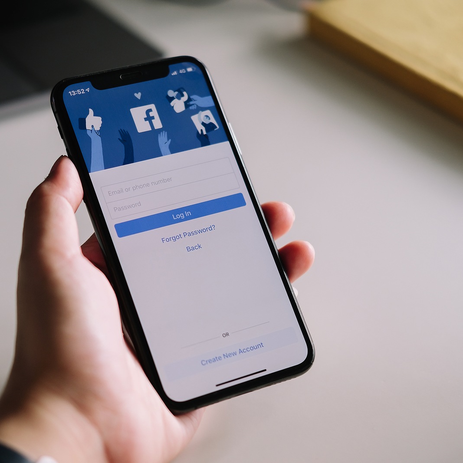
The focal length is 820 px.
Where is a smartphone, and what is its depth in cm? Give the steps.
Pixel: (182, 231)
Opposite edges: (117, 70), (242, 392)
Size in pixels = √((242 - 117)² + (392 - 70)²) = 345 px
Real size ≈ 13.6 cm
Depth = focal length × real size / size in pixels = 820 × 13.6 / 345 = 32.3 cm
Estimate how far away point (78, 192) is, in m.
0.314
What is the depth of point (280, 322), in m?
0.316
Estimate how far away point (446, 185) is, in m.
0.397
